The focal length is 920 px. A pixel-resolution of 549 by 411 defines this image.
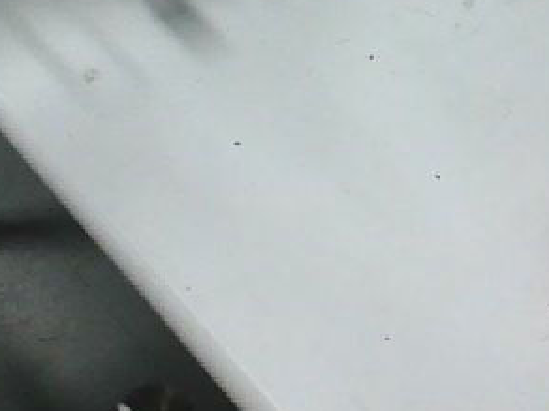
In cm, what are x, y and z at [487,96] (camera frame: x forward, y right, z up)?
(50.2, 11.8, 6.0)

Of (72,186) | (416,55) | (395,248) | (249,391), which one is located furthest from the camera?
(416,55)

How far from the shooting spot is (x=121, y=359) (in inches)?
48.51

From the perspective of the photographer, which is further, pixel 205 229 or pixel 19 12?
pixel 19 12

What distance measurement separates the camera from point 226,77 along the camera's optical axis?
0.52m

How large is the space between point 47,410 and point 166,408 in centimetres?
115.1

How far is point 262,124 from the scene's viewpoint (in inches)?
19.54

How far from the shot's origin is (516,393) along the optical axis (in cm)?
40.3

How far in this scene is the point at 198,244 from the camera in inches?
17.90

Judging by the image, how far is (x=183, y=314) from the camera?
0.44m

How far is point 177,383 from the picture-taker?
3.962 feet

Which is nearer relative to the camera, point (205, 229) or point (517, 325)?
point (517, 325)

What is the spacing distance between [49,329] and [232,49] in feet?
2.70

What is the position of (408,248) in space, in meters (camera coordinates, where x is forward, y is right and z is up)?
(0.448, 0.066, -0.021)

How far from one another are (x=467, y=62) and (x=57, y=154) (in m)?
0.23

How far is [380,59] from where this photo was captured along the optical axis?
52.1 centimetres

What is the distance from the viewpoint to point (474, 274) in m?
0.44

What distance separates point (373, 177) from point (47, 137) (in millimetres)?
171

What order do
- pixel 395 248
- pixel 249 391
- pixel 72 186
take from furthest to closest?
1. pixel 72 186
2. pixel 395 248
3. pixel 249 391

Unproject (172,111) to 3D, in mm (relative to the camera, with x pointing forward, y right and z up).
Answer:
(503, -55, 51)

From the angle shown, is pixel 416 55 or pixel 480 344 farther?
pixel 416 55

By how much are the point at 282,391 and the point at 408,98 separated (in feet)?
0.60

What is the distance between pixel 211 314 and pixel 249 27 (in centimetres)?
18.7
